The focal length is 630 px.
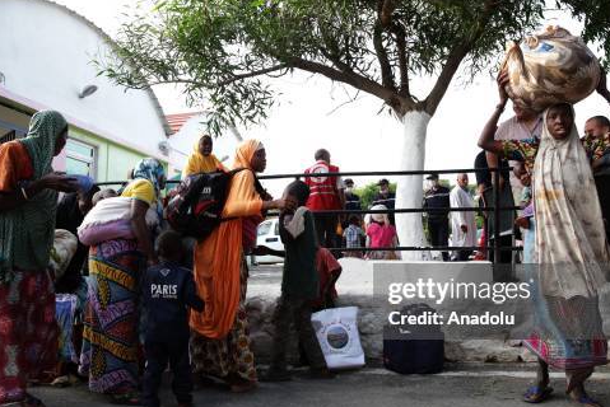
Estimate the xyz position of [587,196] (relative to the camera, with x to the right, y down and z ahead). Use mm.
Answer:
(1758, -43, 3925)

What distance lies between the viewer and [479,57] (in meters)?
9.75

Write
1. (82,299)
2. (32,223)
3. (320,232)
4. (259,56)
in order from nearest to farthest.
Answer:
1. (32,223)
2. (82,299)
3. (320,232)
4. (259,56)

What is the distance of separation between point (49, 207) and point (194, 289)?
1.04 metres

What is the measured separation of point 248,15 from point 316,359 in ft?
15.6

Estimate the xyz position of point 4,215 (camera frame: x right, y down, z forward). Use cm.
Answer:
(-179, 7, 374)

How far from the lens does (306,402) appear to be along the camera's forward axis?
421cm

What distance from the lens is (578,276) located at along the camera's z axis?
3.81m

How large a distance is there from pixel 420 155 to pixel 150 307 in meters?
6.14

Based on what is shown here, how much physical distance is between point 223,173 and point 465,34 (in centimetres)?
533

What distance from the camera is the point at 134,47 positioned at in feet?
29.7

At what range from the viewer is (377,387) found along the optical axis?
15.0 ft

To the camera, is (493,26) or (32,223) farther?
(493,26)

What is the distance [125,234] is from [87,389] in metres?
1.29

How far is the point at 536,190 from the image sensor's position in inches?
159

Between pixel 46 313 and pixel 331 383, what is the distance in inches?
83.4

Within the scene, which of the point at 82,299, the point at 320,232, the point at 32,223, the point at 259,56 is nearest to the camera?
the point at 32,223

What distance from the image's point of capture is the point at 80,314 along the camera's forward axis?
4.95 metres

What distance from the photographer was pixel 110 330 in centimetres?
420

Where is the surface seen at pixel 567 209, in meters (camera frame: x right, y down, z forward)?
(1.62, 0.04, 3.89)

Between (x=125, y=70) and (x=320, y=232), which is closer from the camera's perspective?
(x=320, y=232)

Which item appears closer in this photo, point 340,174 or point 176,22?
point 340,174

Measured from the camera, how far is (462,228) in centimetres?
989
